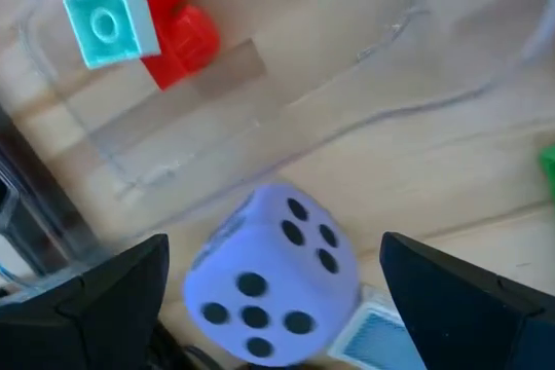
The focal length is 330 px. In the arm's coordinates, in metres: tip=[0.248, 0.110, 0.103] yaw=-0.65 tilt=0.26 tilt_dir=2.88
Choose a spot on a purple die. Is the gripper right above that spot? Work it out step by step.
Purple die: pixel (269, 278)
Going straight down, the gripper lands at: (307, 139)
Offset right in the image: about -0.009 m
Offset up in the image: about -0.048 m
Image right, in the arm's axes = (cos(yaw), sin(yaw)) = (cos(-0.65), sin(-0.65)) = (0.796, -0.605)
Image up, in the arm's axes = (-sin(yaw), cos(yaw)) = (0.605, 0.796)
Move = offset right * image right + offset up * image up = -0.009 * (0.796, -0.605) + (-0.048) * (0.605, 0.796) = (-0.036, -0.033) m
New position = tip + move = (0.248, 0.110) + (-0.036, -0.033) = (0.212, 0.077) m
Distance to move = sqrt((-0.036)^2 + (-0.033)^2) = 0.049 m
Lined up (within 0.02 m)? 0.049 >= 0.02, so no
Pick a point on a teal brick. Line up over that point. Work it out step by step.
Teal brick: pixel (108, 29)
Going straight down, the gripper lands at: (307, 139)
Offset right in the image: about -0.095 m
Offset up in the image: about 0.065 m
Image right, in the arm's axes = (cos(yaw), sin(yaw)) = (cos(-0.65), sin(-0.65)) = (0.796, -0.605)
Image up, in the arm's axes = (-sin(yaw), cos(yaw)) = (0.605, 0.796)
Move = offset right * image right + offset up * image up = -0.095 * (0.796, -0.605) + 0.065 * (0.605, 0.796) = (-0.036, 0.109) m
New position = tip + move = (0.248, 0.110) + (-0.036, 0.109) = (0.212, 0.219) m
Distance to move = sqrt((-0.036)^2 + 0.109^2) = 0.115 m
Lined up to begin with (within 0.02 m)? 0.115 >= 0.02, so no
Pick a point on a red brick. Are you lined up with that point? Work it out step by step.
Red brick: pixel (182, 51)
Going straight down, the gripper lands at: (307, 139)
Offset right in the image: about -0.066 m
Offset up in the image: about 0.054 m
Image right, in the arm's axes = (cos(yaw), sin(yaw)) = (cos(-0.65), sin(-0.65)) = (0.796, -0.605)
Image up, in the arm's axes = (-sin(yaw), cos(yaw)) = (0.605, 0.796)
Move = offset right * image right + offset up * image up = -0.066 * (0.796, -0.605) + 0.054 * (0.605, 0.796) = (-0.020, 0.083) m
New position = tip + move = (0.248, 0.110) + (-0.020, 0.083) = (0.228, 0.193) m
Distance to move = sqrt((-0.020)^2 + 0.083^2) = 0.085 m
Lined up (within 0.02 m)? 0.085 >= 0.02, so no
